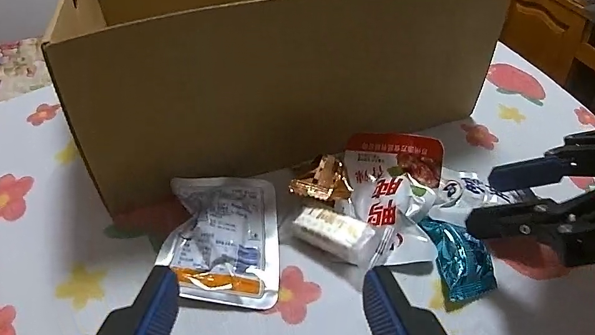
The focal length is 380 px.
### From the camera's point of view, does the wooden sideboard at [545, 22] need to move closer or farther to get to the copper wrapper at [320, 179]? Answer in JSON.
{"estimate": "closer"}

### Pick the teal wrapper at [461, 263] as your reference: is the open cardboard box at [276, 72] to the left or to the right in the frame? Answer in JSON.
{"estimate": "left"}

### To get to the wooden sideboard at [545, 22], which way along the depth axis does the teal wrapper at [461, 263] move, closer to the camera or farther from it? Answer in JSON.
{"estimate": "farther"}

